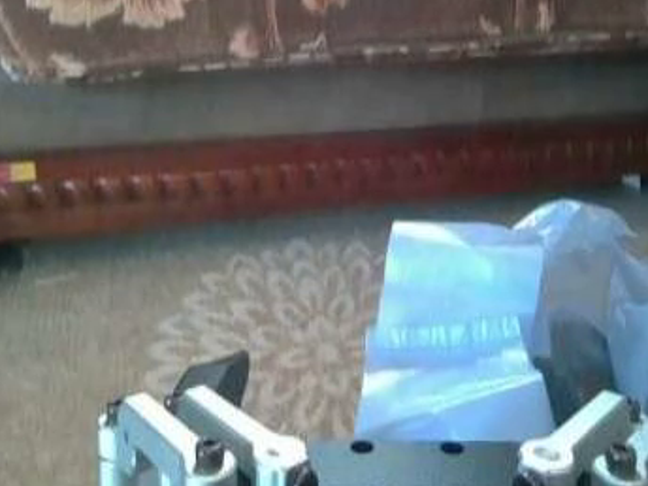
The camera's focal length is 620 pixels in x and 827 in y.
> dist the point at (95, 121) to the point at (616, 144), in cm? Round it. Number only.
80
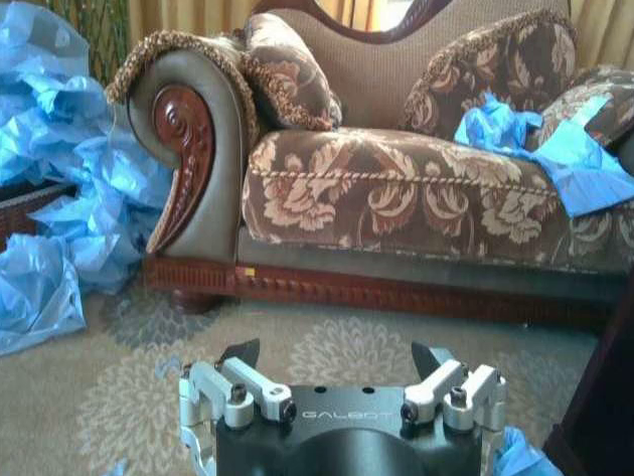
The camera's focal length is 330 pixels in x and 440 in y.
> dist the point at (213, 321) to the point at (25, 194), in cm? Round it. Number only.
71
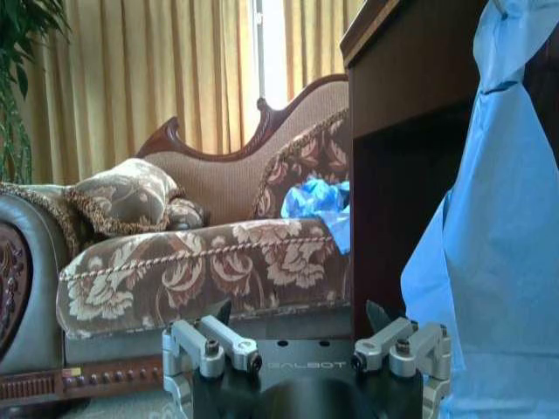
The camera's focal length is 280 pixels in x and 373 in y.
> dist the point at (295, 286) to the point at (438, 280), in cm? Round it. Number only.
68
